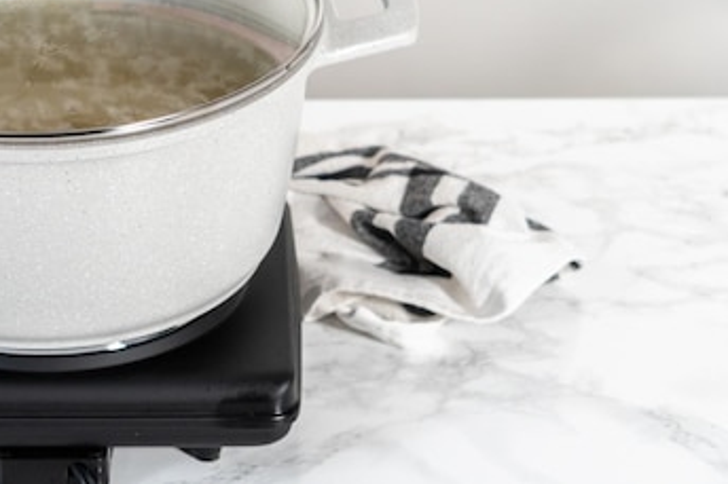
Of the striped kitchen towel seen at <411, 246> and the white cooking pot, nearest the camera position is the white cooking pot.
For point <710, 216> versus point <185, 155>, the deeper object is point <710, 216>.
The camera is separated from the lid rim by ninety-nine centimetres.
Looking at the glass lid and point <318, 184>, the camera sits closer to the glass lid.
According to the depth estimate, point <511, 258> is one hundred eighteen centimetres from the camera.
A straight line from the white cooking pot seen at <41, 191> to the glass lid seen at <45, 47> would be ten centimetres long.
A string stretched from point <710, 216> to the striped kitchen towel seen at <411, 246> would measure eighteen centimetres.
